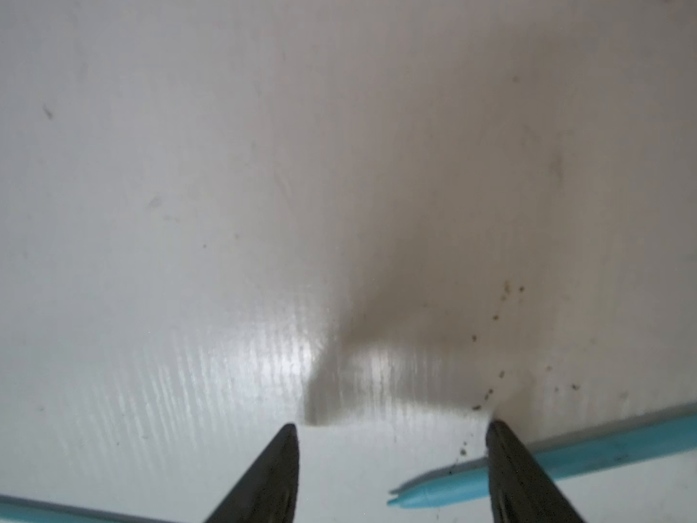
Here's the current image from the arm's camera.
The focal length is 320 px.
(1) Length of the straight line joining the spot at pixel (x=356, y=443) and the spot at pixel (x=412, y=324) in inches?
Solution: ~1.7 inches
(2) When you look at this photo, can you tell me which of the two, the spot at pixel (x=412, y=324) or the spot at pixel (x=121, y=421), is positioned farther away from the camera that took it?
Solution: The spot at pixel (x=121, y=421)
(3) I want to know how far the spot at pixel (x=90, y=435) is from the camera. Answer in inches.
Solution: ~4.7 inches
